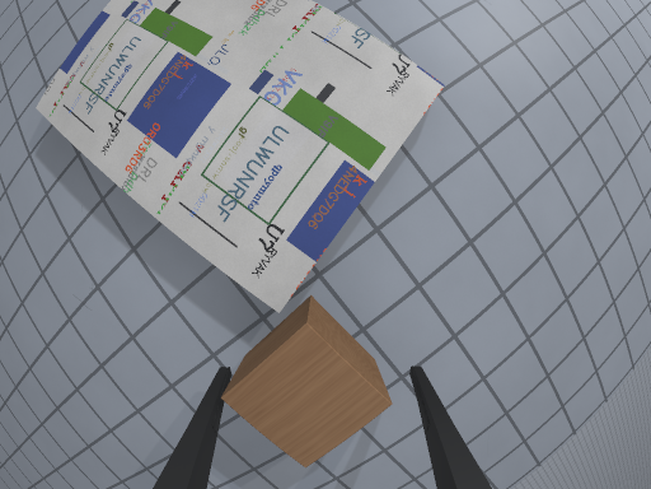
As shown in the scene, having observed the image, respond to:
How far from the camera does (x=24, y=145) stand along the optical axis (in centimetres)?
15.1

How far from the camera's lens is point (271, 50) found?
134 mm

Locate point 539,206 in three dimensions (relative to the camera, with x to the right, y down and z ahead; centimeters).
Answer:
(11.9, -2.1, 15.8)

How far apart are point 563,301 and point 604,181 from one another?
0.270ft

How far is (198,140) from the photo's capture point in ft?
0.45

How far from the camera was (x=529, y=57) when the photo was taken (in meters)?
0.15

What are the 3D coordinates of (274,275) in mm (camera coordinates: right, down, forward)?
(-22, 13, 140)

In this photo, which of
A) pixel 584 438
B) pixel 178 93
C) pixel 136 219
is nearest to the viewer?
pixel 178 93

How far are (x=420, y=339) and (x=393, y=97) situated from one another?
118 mm

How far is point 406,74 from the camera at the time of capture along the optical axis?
13.5cm

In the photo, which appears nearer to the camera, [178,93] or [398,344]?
[178,93]

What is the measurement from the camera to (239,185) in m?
0.14

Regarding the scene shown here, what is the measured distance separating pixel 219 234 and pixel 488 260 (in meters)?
0.13

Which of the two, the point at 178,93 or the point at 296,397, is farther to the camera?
the point at 178,93

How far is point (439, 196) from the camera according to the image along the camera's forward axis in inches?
6.17

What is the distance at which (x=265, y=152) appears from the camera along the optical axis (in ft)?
0.45

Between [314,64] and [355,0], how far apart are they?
6.0 centimetres

